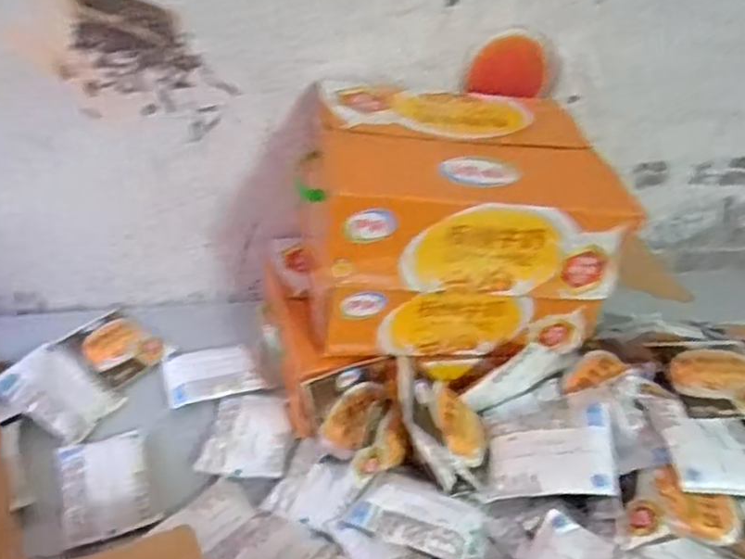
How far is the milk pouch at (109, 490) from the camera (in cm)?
76.7
